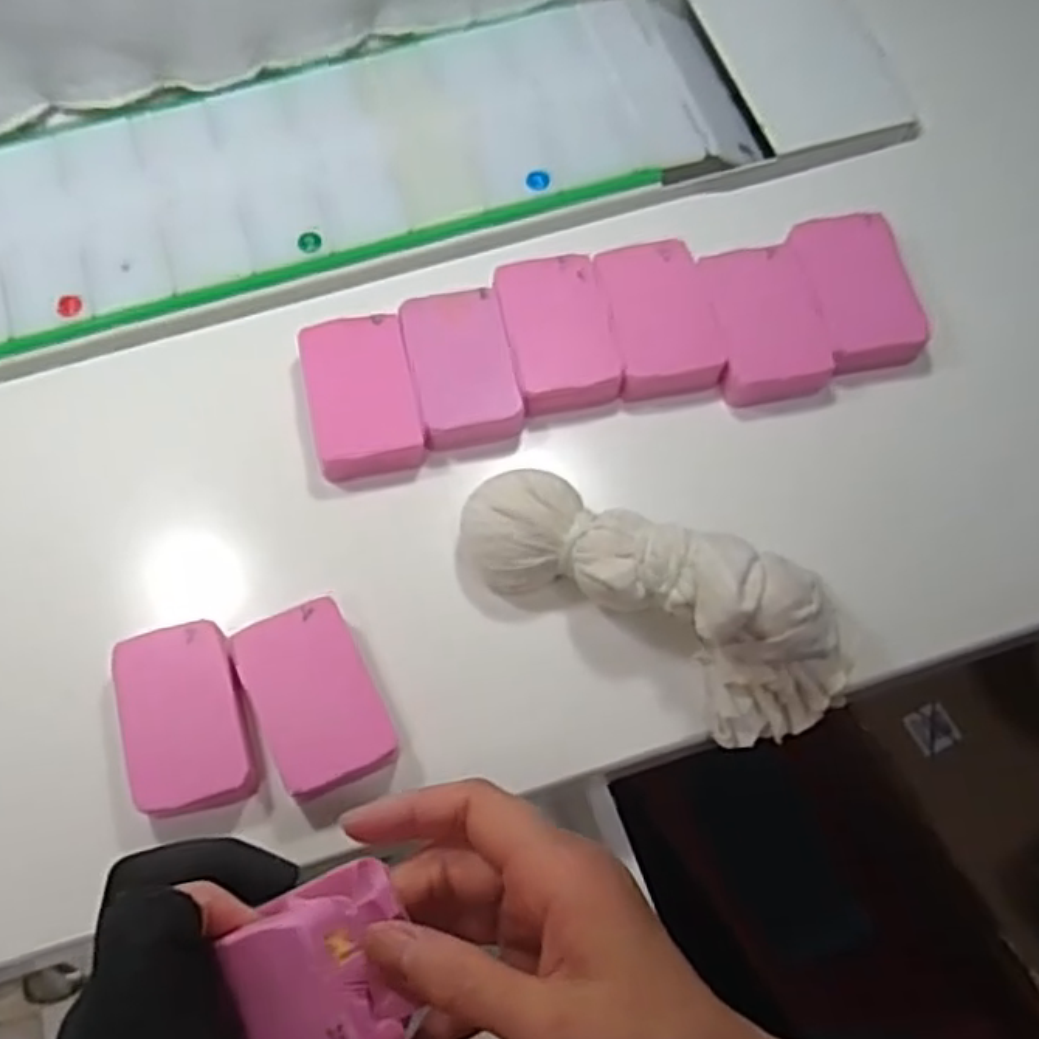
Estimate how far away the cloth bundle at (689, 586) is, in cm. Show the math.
Edges: (486, 479), (832, 709)
Real size: about 16.2 cm
Size in pixels = sqrt((832 - 486)^2 + (709 - 479)^2) = 415 px
Focal length: about 920 px
Distance = focal length * real size / size in pixels = 920 * 16.2 / 415 = 35.9 cm
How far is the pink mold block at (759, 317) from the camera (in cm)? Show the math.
Edges: (751, 249), (781, 401)
Real size: about 7.0 cm
Size in pixels = sqrt((781 - 751)^2 + (401 - 249)^2) = 155 px
Distance = focal length * real size / size in pixels = 920 * 7.0 / 155 = 41.5 cm
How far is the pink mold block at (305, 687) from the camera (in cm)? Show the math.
Edges: (281, 613), (350, 784)
Real size: about 7.3 cm
Size in pixels = sqrt((350 - 281)^2 + (784 - 613)^2) = 184 px
Distance = focal length * real size / size in pixels = 920 * 7.3 / 184 = 36.5 cm
